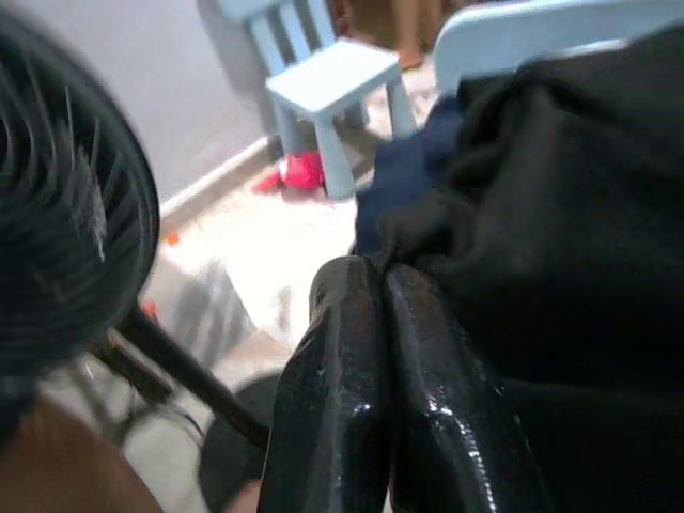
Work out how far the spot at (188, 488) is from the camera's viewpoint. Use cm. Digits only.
82.1

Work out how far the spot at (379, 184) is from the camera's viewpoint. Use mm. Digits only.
338

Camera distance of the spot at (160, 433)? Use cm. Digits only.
89.7

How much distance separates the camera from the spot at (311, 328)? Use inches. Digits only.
3.0

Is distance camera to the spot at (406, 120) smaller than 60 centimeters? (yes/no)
No.

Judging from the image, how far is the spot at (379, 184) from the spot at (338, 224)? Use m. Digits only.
0.866

